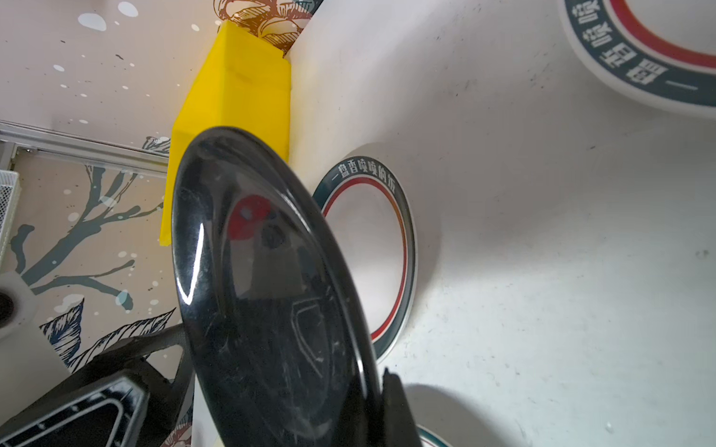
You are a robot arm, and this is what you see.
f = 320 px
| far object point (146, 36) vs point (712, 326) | point (146, 36) |
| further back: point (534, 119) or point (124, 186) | point (124, 186) |
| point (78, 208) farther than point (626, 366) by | 0.568 m |
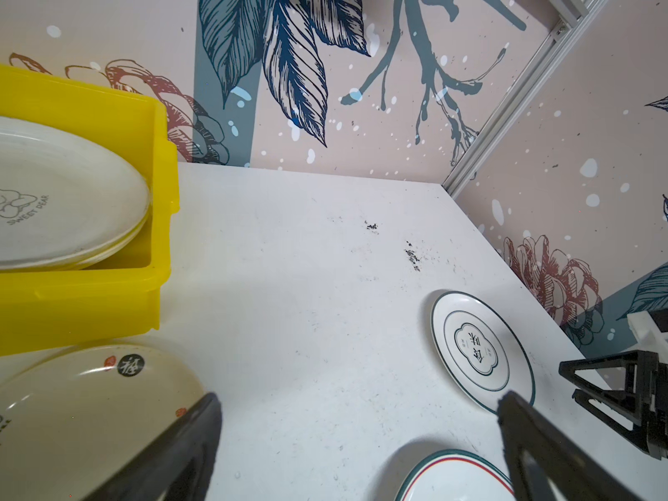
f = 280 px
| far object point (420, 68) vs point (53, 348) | point (420, 68) |
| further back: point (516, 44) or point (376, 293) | point (516, 44) |
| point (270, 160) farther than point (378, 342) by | 0.155 m |
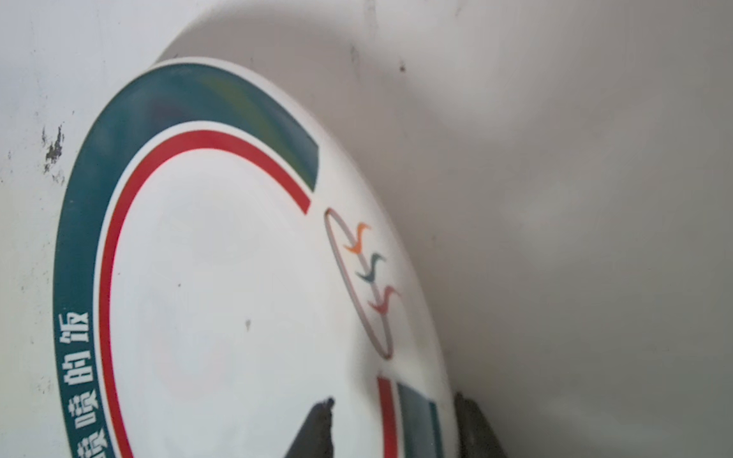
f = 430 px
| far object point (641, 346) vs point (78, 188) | point (78, 188) |
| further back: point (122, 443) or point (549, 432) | point (122, 443) |
